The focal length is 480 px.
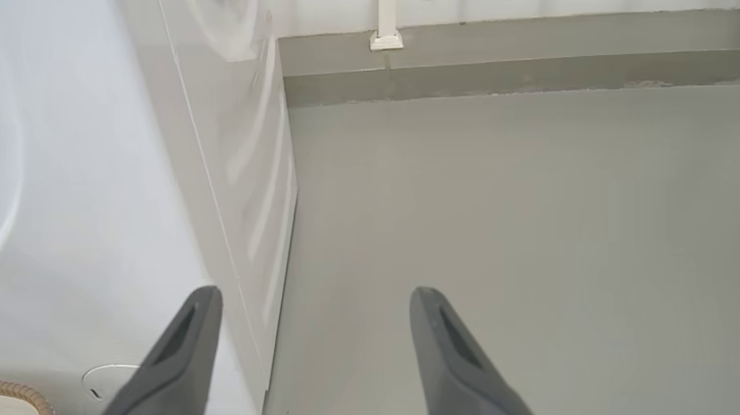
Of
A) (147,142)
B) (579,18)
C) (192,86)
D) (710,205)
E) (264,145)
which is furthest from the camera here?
(579,18)

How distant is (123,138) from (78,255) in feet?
0.356

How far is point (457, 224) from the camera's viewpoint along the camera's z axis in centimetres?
69.7

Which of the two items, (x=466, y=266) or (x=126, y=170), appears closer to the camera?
(x=126, y=170)

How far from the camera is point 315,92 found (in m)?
0.968

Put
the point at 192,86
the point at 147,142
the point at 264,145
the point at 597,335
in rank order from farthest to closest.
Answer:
1. the point at 597,335
2. the point at 264,145
3. the point at 192,86
4. the point at 147,142

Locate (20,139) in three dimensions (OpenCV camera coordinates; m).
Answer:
(-0.192, -0.038, 0.239)

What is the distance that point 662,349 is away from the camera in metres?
0.537

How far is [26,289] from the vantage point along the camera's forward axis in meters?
0.315

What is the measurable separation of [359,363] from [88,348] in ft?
0.907

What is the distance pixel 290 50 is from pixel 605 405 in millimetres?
865

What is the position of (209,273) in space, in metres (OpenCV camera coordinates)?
(-0.108, 0.045, 0.312)

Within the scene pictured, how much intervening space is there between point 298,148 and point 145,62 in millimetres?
647

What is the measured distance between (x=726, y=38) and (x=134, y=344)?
3.842ft

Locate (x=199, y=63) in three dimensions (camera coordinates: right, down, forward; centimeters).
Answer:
(-10.9, -9.2, 29.7)

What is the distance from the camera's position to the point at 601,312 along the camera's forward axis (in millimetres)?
577

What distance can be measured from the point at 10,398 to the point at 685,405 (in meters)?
0.613

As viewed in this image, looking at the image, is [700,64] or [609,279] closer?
[609,279]

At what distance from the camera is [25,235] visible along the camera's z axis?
0.923 feet

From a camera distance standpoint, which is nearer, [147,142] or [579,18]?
[147,142]

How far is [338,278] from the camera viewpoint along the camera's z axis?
2.035 ft

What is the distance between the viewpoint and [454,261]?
642mm

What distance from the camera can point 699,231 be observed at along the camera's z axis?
2.220ft
